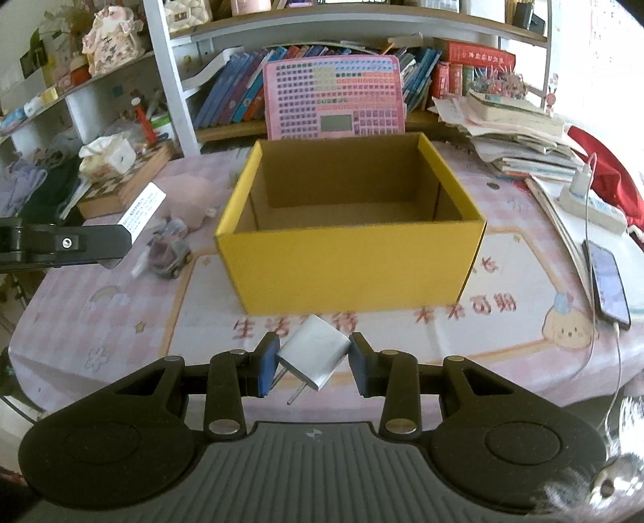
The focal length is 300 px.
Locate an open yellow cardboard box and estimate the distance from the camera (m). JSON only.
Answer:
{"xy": [350, 266], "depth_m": 0.270}

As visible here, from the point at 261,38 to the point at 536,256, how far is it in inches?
34.25

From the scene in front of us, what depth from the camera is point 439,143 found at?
0.625m

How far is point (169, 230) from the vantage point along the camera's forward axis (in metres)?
0.420

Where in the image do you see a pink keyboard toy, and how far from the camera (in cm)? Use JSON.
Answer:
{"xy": [334, 99], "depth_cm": 60.6}

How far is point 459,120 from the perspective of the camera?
0.502 meters

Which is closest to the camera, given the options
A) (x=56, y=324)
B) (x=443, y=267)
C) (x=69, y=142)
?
(x=443, y=267)

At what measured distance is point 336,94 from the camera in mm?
601

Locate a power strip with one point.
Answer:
(592, 205)

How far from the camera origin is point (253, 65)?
24.02 inches

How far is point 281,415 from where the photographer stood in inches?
10.09

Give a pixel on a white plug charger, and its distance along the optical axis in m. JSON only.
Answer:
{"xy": [314, 356], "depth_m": 0.121}

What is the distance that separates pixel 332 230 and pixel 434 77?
652mm

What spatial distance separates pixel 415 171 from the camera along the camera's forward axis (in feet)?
1.369

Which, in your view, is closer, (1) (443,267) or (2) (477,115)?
(1) (443,267)

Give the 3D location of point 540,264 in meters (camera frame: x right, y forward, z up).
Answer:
(0.328, 0.338, 0.004)

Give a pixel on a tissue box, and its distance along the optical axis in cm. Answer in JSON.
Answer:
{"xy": [107, 157], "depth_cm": 52.5}

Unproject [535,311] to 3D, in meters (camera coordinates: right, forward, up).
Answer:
(0.274, 0.289, -0.054)

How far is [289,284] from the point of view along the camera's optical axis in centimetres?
29.0

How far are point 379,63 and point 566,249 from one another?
0.549 m

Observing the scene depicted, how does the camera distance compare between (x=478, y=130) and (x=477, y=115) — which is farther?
(x=477, y=115)

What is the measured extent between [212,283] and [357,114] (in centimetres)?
49.8

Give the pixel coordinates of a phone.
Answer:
[608,282]
